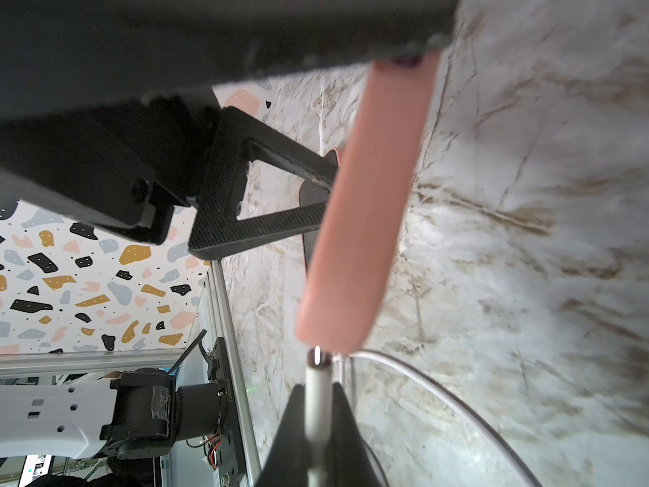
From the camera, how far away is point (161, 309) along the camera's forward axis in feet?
2.12

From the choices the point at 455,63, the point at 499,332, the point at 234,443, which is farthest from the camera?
the point at 234,443

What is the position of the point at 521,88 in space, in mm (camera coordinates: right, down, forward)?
(100, -74, 141)

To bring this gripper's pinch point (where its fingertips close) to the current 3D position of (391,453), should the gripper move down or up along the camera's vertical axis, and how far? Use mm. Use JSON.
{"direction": "down", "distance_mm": 71}

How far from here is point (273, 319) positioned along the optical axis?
1.082ft

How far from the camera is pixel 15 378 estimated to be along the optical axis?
1.809ft

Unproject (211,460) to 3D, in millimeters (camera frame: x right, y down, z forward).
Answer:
(-164, 292, 393)

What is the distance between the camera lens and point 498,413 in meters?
0.13

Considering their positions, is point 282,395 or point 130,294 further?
point 130,294

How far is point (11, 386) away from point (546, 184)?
1.514 ft

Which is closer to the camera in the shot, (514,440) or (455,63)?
(514,440)

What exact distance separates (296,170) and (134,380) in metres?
0.36

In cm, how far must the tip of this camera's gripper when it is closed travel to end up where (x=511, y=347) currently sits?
9.4

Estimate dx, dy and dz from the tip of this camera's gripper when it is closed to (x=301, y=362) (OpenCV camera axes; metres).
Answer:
(-0.021, 0.057, 0.170)

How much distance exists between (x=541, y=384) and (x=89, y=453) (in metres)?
0.40

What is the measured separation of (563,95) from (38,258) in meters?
0.74

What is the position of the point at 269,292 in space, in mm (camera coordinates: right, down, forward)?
(-71, 58, 350)

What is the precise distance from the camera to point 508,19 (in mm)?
150

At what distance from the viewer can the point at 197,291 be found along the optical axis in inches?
26.05

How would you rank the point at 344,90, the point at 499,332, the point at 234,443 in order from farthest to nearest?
the point at 234,443 → the point at 344,90 → the point at 499,332

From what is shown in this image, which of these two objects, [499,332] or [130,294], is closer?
[499,332]

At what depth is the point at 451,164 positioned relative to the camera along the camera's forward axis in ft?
0.55

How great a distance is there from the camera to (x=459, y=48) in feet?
0.57

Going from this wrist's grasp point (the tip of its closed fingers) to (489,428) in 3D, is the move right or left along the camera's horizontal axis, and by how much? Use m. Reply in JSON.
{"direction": "right", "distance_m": 0.079}

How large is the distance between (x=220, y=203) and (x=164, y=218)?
2.7cm

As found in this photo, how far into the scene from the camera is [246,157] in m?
0.13

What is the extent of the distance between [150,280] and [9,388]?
350mm
